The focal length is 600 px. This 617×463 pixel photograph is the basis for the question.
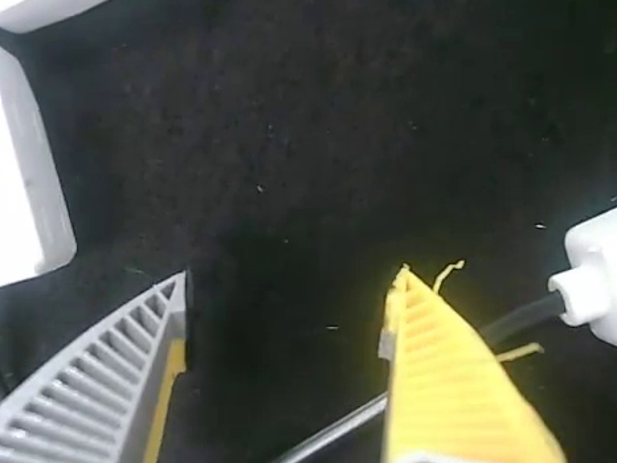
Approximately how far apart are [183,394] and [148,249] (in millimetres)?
35

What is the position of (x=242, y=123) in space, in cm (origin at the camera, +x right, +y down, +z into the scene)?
(-1.5, -2.5, 13.9)

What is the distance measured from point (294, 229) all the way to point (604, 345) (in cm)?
7.7

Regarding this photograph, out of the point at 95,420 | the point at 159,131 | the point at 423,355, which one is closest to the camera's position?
the point at 95,420

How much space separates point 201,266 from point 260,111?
1.52 inches

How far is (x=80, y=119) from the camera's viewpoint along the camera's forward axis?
5.30 inches

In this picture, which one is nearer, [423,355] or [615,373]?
[423,355]

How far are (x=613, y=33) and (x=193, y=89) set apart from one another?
9.9cm

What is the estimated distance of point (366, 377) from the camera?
14.3cm

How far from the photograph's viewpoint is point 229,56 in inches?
5.43

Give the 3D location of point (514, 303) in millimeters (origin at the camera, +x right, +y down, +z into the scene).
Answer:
(48, 17, 146)

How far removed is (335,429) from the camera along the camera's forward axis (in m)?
0.14

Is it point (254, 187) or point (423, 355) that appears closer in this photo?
point (423, 355)

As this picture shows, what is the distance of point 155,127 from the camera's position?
13.7 cm

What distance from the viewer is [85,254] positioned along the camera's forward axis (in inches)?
5.37

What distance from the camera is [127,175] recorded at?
0.14m

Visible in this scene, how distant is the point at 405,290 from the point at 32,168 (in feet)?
0.25

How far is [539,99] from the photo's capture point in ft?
0.48

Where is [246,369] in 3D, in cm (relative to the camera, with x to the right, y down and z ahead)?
(-1.4, 3.2, 14.1)

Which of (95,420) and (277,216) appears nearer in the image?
(95,420)

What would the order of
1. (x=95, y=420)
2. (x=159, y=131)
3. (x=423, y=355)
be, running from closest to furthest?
(x=95, y=420)
(x=423, y=355)
(x=159, y=131)

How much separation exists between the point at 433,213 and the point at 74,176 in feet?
0.28

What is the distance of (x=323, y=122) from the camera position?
0.14m
